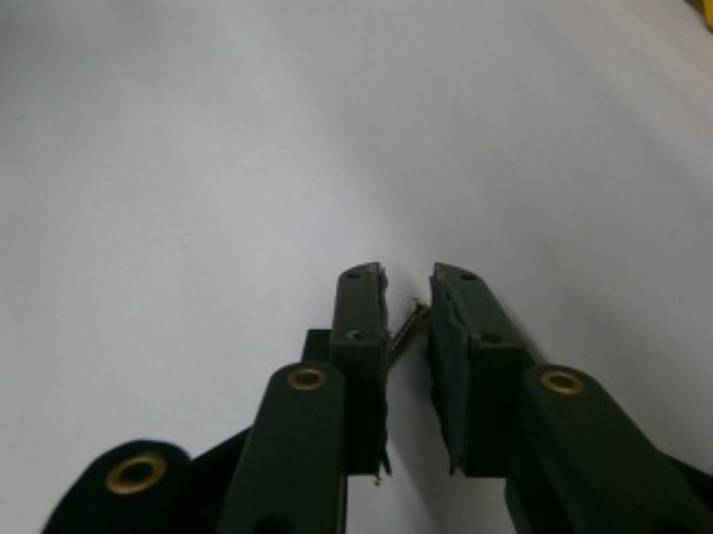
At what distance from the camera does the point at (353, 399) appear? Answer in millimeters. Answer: 70
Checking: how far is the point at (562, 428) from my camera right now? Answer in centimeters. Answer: 5.6
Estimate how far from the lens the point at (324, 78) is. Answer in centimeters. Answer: 15.4
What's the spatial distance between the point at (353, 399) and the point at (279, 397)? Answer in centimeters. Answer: 1.3
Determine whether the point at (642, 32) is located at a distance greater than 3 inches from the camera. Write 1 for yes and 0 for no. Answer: 1
